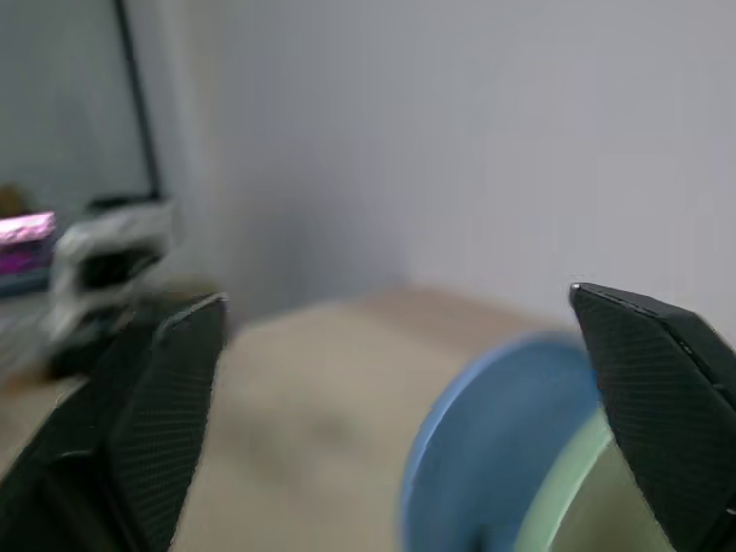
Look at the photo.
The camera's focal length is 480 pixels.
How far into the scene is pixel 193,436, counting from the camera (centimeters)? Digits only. 8.0
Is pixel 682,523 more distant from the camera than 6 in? No
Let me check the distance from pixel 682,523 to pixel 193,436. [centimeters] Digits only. 7.7
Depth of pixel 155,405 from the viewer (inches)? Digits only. 2.6
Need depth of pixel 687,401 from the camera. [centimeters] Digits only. 6.8
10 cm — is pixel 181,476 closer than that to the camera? Yes
